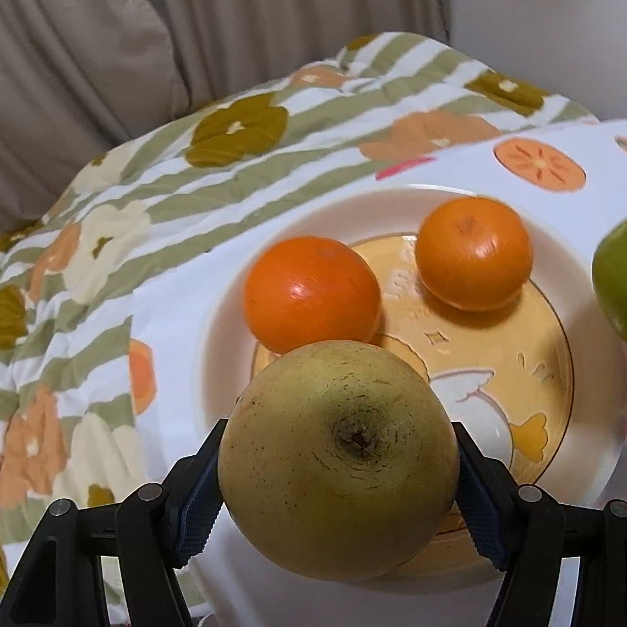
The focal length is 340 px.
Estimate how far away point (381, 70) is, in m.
0.764
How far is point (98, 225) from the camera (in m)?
0.592
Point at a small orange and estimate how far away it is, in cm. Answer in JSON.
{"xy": [309, 289], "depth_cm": 12.9}
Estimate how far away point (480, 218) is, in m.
0.135
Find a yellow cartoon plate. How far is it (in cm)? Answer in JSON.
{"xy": [535, 376], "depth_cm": 14.2}
